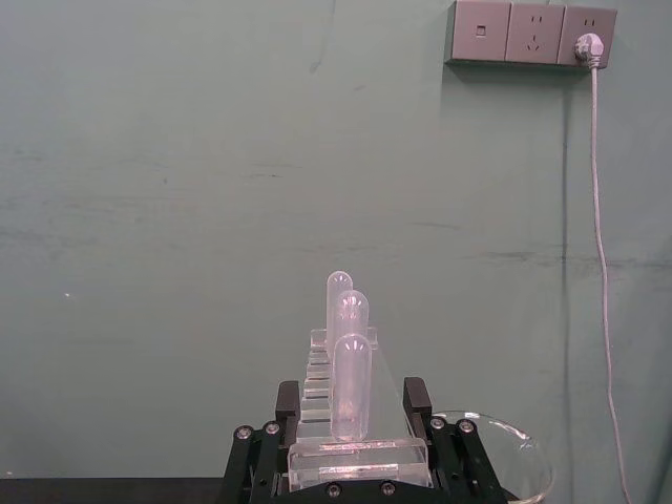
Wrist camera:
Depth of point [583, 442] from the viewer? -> 85.1 cm
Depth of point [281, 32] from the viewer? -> 64.3 cm
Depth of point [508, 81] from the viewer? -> 68.1 cm
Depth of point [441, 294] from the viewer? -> 74.8 cm
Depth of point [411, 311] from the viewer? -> 75.4 cm
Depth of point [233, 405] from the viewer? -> 78.3 cm
